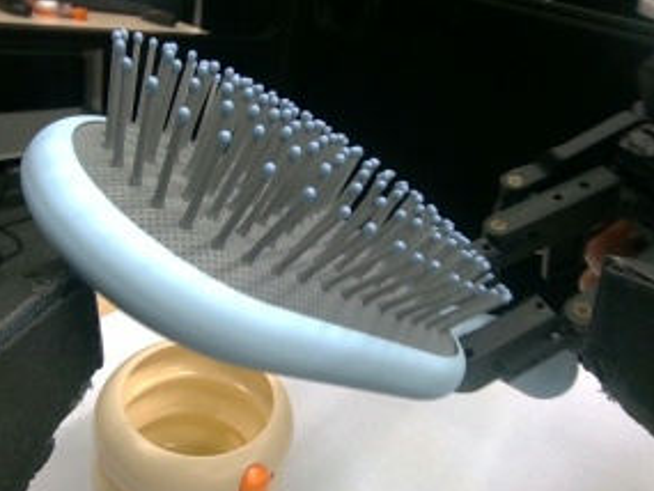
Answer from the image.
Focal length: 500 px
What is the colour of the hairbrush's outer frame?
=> Light blue.
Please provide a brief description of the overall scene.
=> A hairbrush with its bristles facing upward is positioned in the foreground, with a dark mechanical gripper linkage on the right. Below it, a rounded container rests on a white surface. The background is mostly dark, with part of a table visible at the upper left.
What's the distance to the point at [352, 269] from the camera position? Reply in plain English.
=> The distance between the camera and the point at [352, 269] comes out to 9.5 cm.
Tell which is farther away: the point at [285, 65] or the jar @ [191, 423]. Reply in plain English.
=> Ranking the point at [285, 65] and the jar @ [191, 423] by depth, the farther comes out as the point at [285, 65].
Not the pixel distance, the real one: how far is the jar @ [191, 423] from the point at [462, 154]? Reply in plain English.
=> In the real scene, the jar @ [191, 423] and the point at [462, 154] are separated by 114.8 cm, point to point.
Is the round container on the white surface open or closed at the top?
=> The container is open at the top.
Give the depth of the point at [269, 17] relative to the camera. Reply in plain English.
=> The point at [269, 17] is at a depth of 149.8 cm.
